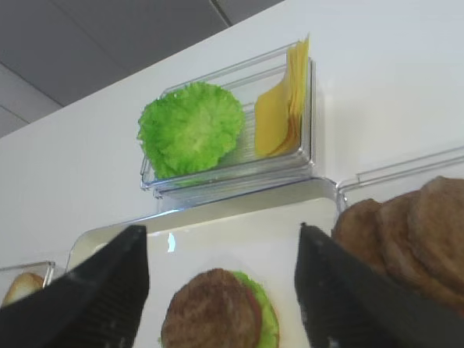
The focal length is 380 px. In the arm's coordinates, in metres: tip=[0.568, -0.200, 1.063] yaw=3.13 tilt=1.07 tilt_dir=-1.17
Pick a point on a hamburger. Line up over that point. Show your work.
Hamburger: pixel (219, 327)
Spot straight below the gripper: (405, 343)
Offset right in the picture ≈ -0.133 m
Offset up in the picture ≈ 0.017 m
Picture right, in the arm's axes = (cos(yaw), sin(yaw)) = (cos(3.13), sin(3.13)) = (-1.000, 0.012)
Picture up, in the arm's axes = (-sin(yaw), cos(yaw)) = (-0.012, -1.000)
Move = offset right × picture right + offset up × picture up = -0.133 × (-1.000, 0.012) + 0.017 × (-0.012, -1.000) = (0.133, -0.019) m
Goal = tip + move = (0.568, -0.200) + (0.133, -0.019) = (0.701, -0.219) m
Distance to move = √(0.133² + (-0.019)²) = 0.134 m
Lined up before the move (within 0.02 m)? 0.134 ≥ 0.02, so no
